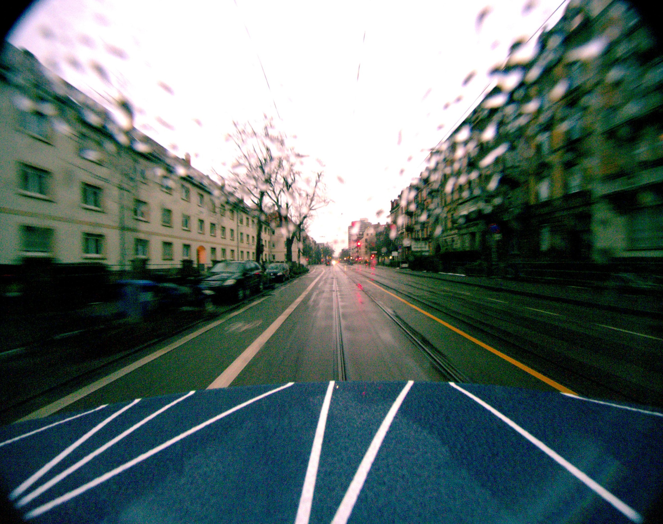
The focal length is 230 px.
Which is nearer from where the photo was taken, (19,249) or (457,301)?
(457,301)

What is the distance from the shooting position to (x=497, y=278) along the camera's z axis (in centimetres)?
1726

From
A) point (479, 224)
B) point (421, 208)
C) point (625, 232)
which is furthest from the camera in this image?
point (421, 208)

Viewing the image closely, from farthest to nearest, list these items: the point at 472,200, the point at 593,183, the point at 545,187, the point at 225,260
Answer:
the point at 225,260, the point at 472,200, the point at 545,187, the point at 593,183

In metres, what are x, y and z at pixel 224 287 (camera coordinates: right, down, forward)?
(-4.36, 0.90, 9.35)

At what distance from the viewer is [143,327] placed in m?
6.10

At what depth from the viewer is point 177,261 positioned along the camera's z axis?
2200 centimetres

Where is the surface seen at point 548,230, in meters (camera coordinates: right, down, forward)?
(17.58, -2.74, 18.95)

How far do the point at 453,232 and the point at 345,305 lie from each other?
30784 millimetres

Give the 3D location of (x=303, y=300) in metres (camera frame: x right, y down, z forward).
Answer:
(-1.29, 1.57, 10.16)

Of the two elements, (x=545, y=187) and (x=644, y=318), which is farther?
(x=545, y=187)

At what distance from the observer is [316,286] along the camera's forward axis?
1507 cm

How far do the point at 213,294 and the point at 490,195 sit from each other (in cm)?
2792

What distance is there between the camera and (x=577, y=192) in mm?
16188

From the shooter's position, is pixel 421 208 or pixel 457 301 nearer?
pixel 457 301

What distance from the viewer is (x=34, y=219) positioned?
455 inches

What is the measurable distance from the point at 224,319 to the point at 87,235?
541 inches

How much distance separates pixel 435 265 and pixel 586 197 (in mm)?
12307

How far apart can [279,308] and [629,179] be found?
1958 centimetres

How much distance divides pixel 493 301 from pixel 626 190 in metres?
11.8

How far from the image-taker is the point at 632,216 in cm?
1344

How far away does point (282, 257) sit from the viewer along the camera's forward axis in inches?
2190

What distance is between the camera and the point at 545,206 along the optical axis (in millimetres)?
18852
